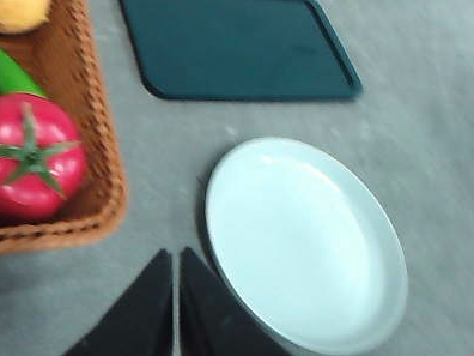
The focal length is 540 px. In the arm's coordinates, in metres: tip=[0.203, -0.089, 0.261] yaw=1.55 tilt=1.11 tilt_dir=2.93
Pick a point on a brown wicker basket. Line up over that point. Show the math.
Brown wicker basket: at (93, 161)
Where the gripper would land: below the picture
Offset right in the picture ≈ 0.010 m
Offset up in the picture ≈ 0.166 m
Picture right, in the arm's axes = (cos(yaw), sin(yaw)) = (cos(1.55), sin(1.55)) = (0.021, 1.000)
Picture up, in the arm's axes = (-sin(yaw), cos(yaw)) = (-1.000, 0.021)
Move = offset right * picture right + offset up * picture up = 0.010 * (0.021, 1.000) + 0.166 * (-1.000, 0.021) = (-0.166, 0.013) m
Target = tip + move = (0.203, -0.089) + (-0.166, 0.013) = (0.037, -0.076) m
Distance to move = sqrt((-0.166)^2 + 0.013^2) = 0.167 m
Lined up before moving (within 0.02 m)? 0.167 >= 0.02, so no
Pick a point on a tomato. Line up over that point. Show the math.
Tomato: at (18, 161)
Where the gripper would land: below the picture
Offset right in the picture ≈ -0.038 m
Offset up in the picture ≈ 0.136 m
Picture right, in the arm's axes = (cos(yaw), sin(yaw)) = (cos(1.55), sin(1.55)) = (0.021, 1.000)
Picture up, in the arm's axes = (-sin(yaw), cos(yaw)) = (-1.000, 0.021)
Move = offset right * picture right + offset up * picture up = -0.038 * (0.021, 1.000) + 0.136 * (-1.000, 0.021) = (-0.137, -0.035) m
Target = tip + move = (0.203, -0.089) + (-0.137, -0.035) = (0.066, -0.124) m
Distance to move = sqrt((-0.137)^2 + (-0.035)^2) = 0.141 m
Lined up before moving (within 0.02 m)? 0.141 >= 0.02, so no
